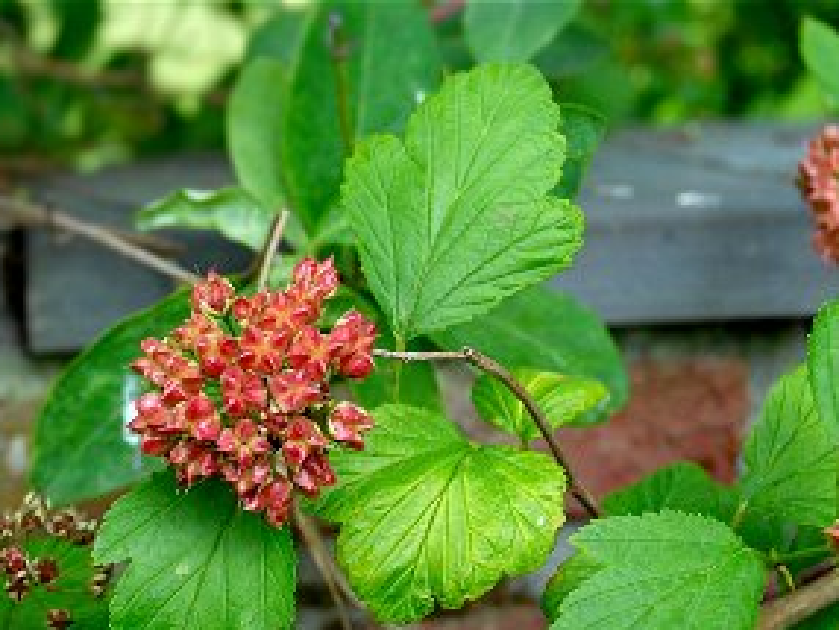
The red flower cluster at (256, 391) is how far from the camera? Roughly 0.647 metres
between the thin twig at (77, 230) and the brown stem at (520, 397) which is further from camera The thin twig
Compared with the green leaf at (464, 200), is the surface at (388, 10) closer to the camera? No
